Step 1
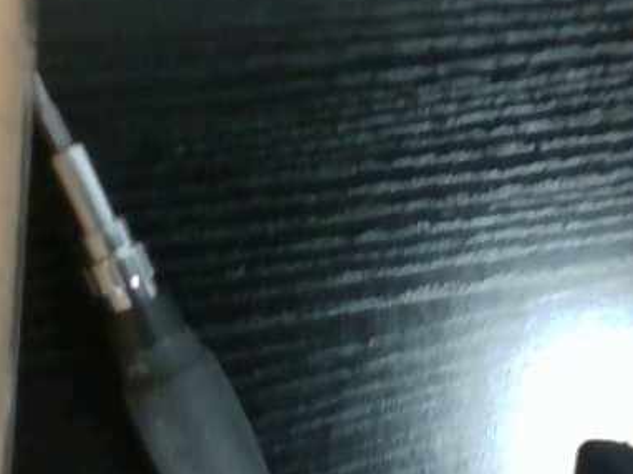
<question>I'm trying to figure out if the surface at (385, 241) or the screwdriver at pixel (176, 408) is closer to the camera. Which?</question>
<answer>the screwdriver at pixel (176, 408)</answer>
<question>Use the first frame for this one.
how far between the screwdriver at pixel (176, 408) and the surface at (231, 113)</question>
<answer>65 mm</answer>
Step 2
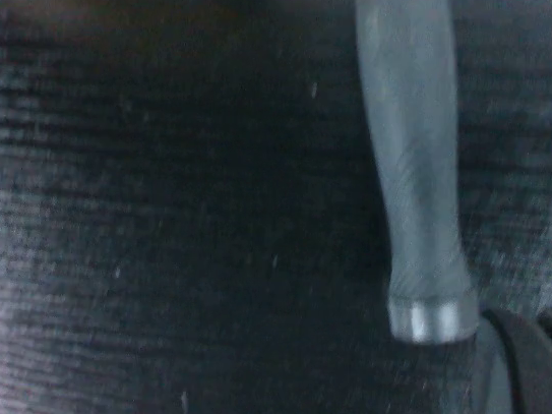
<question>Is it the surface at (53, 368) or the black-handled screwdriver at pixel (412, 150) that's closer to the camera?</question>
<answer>the black-handled screwdriver at pixel (412, 150)</answer>
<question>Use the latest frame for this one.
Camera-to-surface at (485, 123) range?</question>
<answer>154 mm</answer>
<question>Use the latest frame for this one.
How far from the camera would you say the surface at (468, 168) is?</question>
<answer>156 mm</answer>
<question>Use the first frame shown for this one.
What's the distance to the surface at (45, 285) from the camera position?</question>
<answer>208 mm</answer>
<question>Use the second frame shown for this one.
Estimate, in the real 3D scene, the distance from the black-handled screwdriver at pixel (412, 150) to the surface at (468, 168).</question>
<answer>22 mm</answer>
